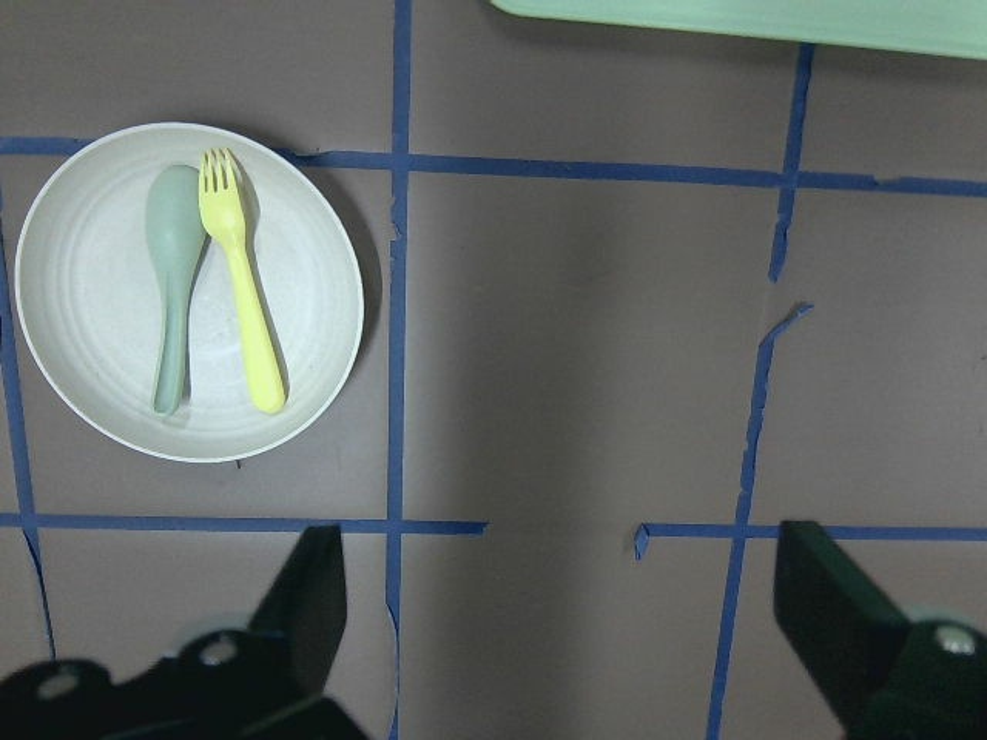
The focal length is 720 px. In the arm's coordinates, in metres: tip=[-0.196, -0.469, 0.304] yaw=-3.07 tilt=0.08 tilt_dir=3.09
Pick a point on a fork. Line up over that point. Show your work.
Fork: pixel (221, 207)
Spot straight below the gripper: (498, 325)
Error right in the picture: about -0.158 m
Error up in the picture: about 0.076 m
Picture right, in the arm's axes = (cos(yaw), sin(yaw)) = (cos(-3.07), sin(-3.07)) = (-0.997, -0.072)
Picture up, in the arm's axes = (-sin(yaw), cos(yaw)) = (0.072, -0.997)
Move = error right * picture right + error up * picture up = -0.158 * (-0.997, -0.072) + 0.076 * (0.072, -0.997) = (0.163, -0.064) m
Goal = tip + move = (-0.196, -0.469) + (0.163, -0.064) = (-0.033, -0.533) m
Distance to move = sqrt(0.163^2 + (-0.064)^2) = 0.175 m
Already lined up (within 0.02 m)? 0.175 >= 0.02, so no
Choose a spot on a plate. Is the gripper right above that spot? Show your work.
Plate: pixel (84, 273)
Spot straight below the gripper: (498, 325)
Error right in the picture: about -0.248 m
Error up in the picture: about 0.039 m
Picture right, in the arm's axes = (cos(yaw), sin(yaw)) = (cos(-3.07), sin(-3.07)) = (-0.997, -0.072)
Picture up, in the arm's axes = (-sin(yaw), cos(yaw)) = (0.072, -0.997)
Move = error right * picture right + error up * picture up = -0.248 * (-0.997, -0.072) + 0.039 * (0.072, -0.997) = (0.250, -0.021) m
Goal = tip + move = (-0.196, -0.469) + (0.250, -0.021) = (0.054, -0.490) m
Distance to move = sqrt(0.250^2 + (-0.021)^2) = 0.251 m
Lined up (within 0.02 m)? 0.251 >= 0.02, so no
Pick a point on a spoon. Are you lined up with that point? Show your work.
Spoon: pixel (176, 235)
Spot straight below the gripper: (498, 325)
Error right in the picture: about -0.186 m
Error up in the picture: about 0.061 m
Picture right, in the arm's axes = (cos(yaw), sin(yaw)) = (cos(-3.07), sin(-3.07)) = (-0.997, -0.072)
Picture up, in the arm's axes = (-sin(yaw), cos(yaw)) = (0.072, -0.997)
Move = error right * picture right + error up * picture up = -0.186 * (-0.997, -0.072) + 0.061 * (0.072, -0.997) = (0.190, -0.047) m
Goal = tip + move = (-0.196, -0.469) + (0.190, -0.047) = (-0.006, -0.516) m
Distance to move = sqrt(0.190^2 + (-0.047)^2) = 0.196 m
Lined up (within 0.02 m)? 0.196 >= 0.02, so no
